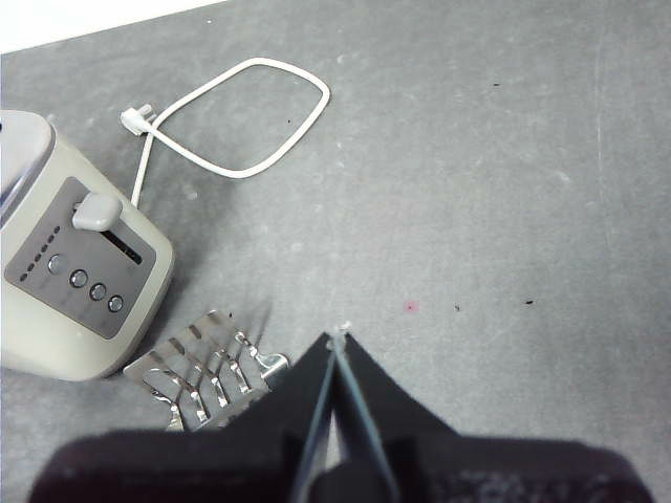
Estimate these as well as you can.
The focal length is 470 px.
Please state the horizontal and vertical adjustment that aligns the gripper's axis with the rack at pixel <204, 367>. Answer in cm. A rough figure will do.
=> You'd move 11 cm to the left and 15 cm down.
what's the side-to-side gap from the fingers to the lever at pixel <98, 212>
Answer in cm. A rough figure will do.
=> About 17 cm to the left.
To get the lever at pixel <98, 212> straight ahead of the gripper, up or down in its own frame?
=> Move down.
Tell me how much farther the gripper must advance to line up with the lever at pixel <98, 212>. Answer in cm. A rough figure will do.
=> Approximately 20 cm.
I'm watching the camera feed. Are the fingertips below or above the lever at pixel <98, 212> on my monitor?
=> The fingertips appear below the lever at pixel <98, 212> in the image.
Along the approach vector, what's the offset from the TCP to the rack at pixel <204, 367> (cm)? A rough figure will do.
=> Around 21 cm forward.
